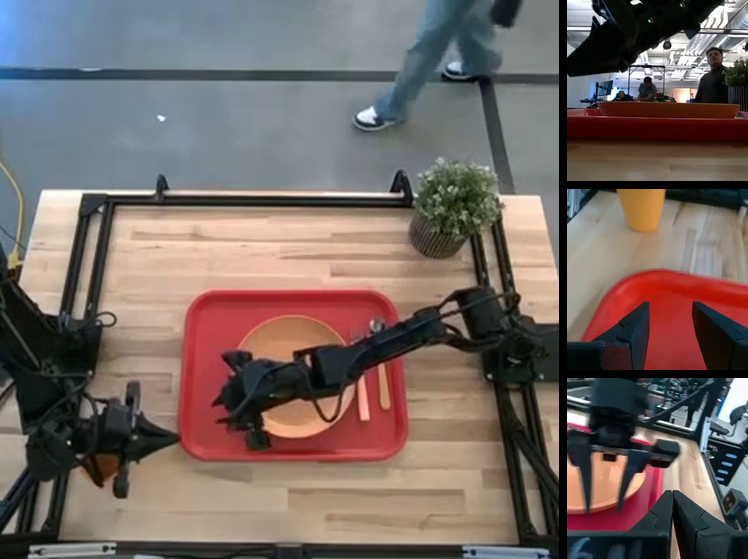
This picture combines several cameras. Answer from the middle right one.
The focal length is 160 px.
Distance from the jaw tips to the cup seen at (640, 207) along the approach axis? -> Roughly 16.4 cm.
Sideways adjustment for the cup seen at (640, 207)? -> Left 3.6 cm.
